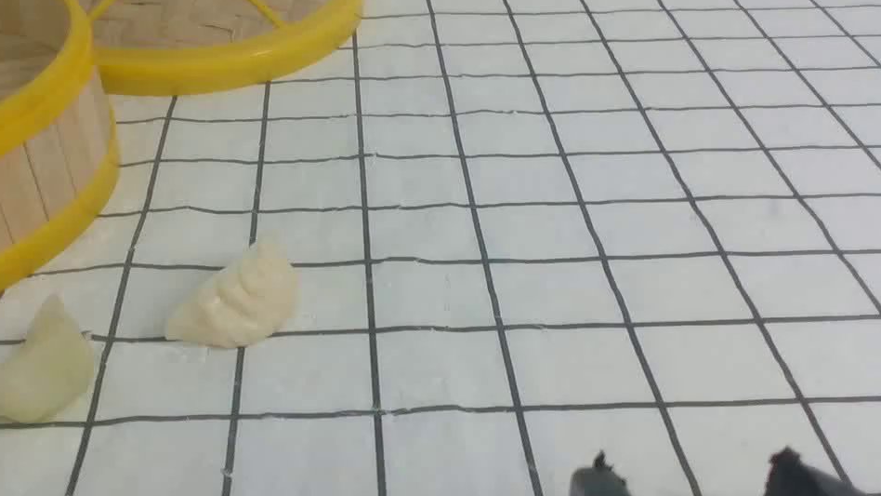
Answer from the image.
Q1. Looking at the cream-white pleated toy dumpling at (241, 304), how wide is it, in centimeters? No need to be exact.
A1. ~3cm.

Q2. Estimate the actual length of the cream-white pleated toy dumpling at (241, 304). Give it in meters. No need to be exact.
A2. ~0.05m.

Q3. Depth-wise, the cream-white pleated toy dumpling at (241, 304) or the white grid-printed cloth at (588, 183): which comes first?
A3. The cream-white pleated toy dumpling.

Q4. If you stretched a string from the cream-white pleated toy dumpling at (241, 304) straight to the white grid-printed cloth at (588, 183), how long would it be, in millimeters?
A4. ~166mm.

